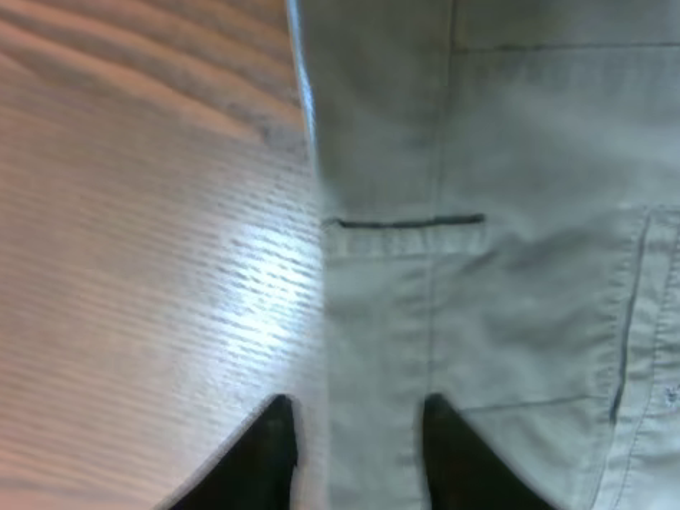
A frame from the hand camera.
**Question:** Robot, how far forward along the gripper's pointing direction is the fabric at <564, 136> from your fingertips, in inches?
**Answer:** 3.3

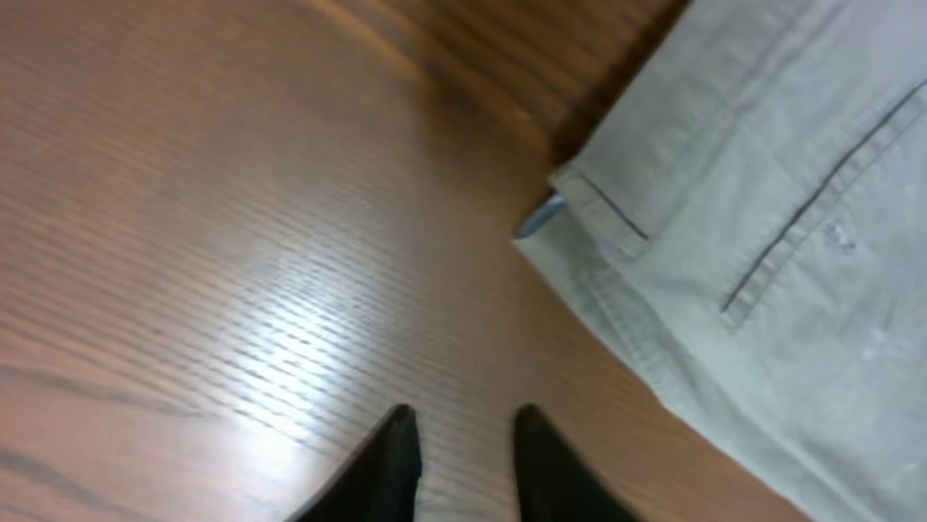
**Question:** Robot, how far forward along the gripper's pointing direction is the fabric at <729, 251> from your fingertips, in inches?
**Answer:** 5.5

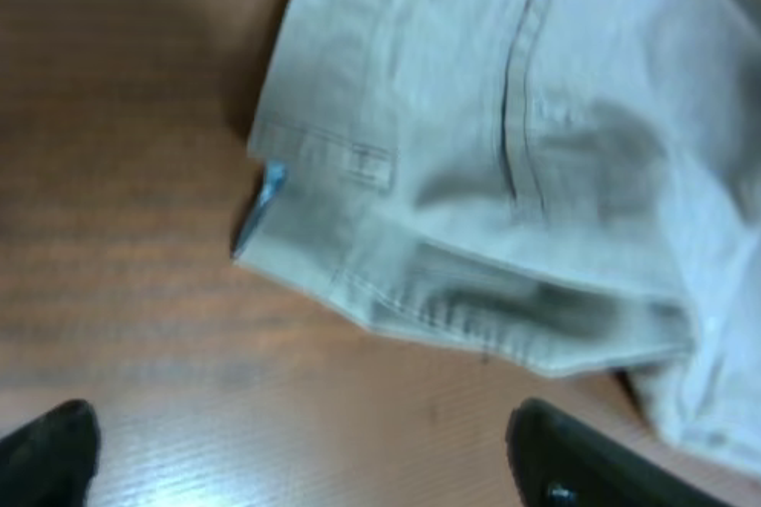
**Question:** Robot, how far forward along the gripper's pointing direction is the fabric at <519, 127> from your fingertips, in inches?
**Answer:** 6.3

